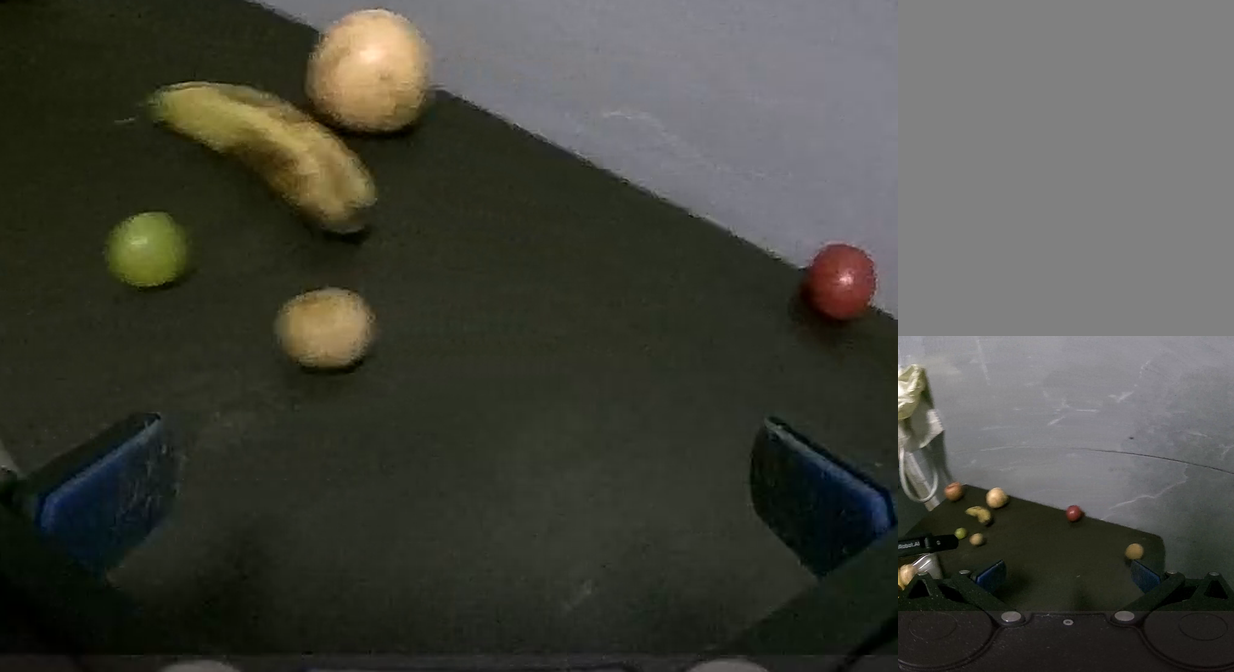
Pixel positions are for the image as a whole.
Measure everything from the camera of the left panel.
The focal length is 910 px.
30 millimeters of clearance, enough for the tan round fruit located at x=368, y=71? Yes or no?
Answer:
no
